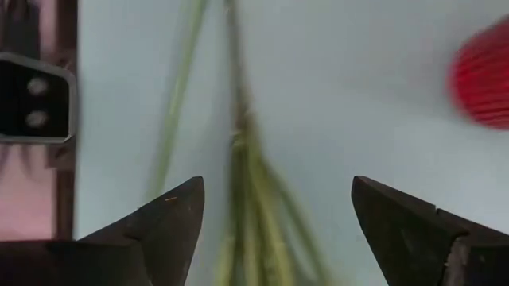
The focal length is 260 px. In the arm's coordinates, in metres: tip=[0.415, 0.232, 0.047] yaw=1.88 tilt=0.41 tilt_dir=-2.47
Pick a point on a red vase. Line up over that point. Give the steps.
Red vase: pixel (481, 62)
Where the gripper would land: (289, 175)
Offset right in the picture ≈ 0.094 m
Offset up in the picture ≈ 0.059 m
Picture right, in the arm's axes = (cos(yaw), sin(yaw)) = (cos(1.88), sin(1.88)) = (-0.304, 0.953)
Picture up, in the arm's axes = (-sin(yaw), cos(yaw)) = (-0.953, -0.304)
Move = offset right × picture right + offset up × picture up = 0.094 × (-0.304, 0.953) + 0.059 × (-0.953, -0.304) = (-0.085, 0.072) m
Target = tip + move = (0.415, 0.232) + (-0.085, 0.072) = (0.330, 0.304) m
Length of the move = √((-0.085)² + 0.072²) = 0.111 m
Lined up to begin with (within 0.02 m)? 0.111 ≥ 0.02, so no
